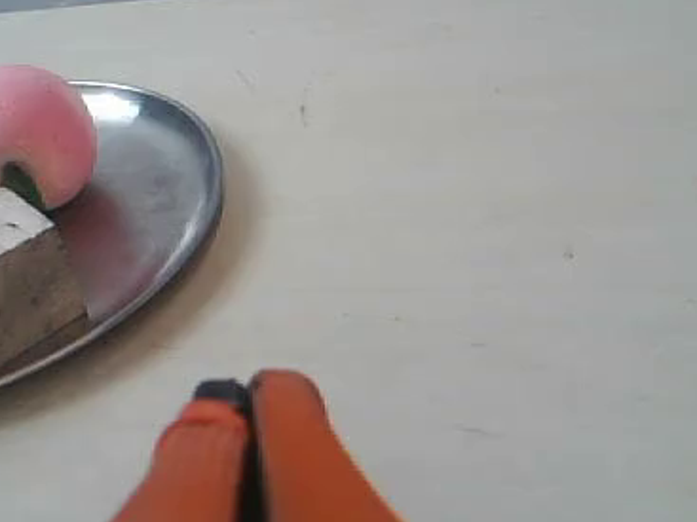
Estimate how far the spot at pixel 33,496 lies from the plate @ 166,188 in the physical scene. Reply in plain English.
approx 19.1 cm
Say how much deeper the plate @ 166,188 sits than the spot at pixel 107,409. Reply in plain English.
Estimated 11.6 cm.
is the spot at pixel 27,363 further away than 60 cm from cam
no
